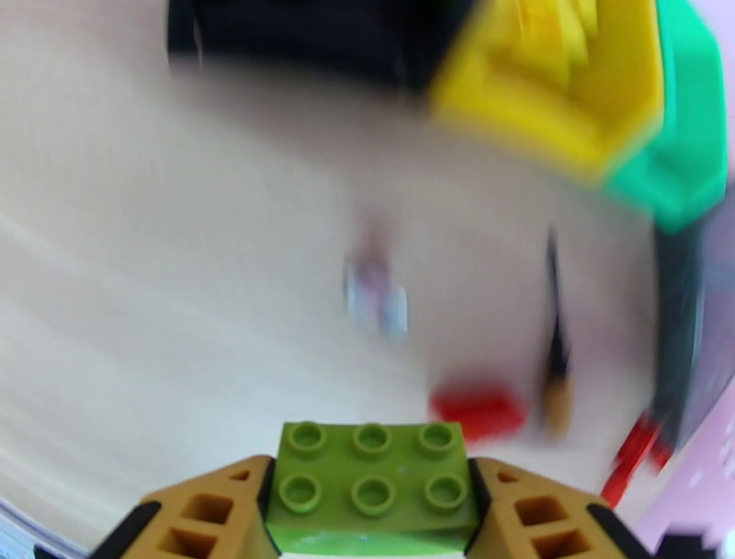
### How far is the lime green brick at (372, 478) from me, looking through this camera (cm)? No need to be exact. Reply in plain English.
In camera coordinates, the lime green brick at (372, 478) has a depth of 8 cm.

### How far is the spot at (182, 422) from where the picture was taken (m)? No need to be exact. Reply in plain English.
Seen from the camera, the spot at (182, 422) lies at a depth of 0.20 m.

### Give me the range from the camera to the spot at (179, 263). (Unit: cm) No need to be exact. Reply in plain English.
From the lens, the spot at (179, 263) is about 18 cm away.

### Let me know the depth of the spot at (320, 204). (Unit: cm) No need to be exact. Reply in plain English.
The spot at (320, 204) appears at a camera distance of 19 cm.

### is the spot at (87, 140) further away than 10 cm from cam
Yes.

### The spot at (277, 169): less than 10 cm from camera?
No.

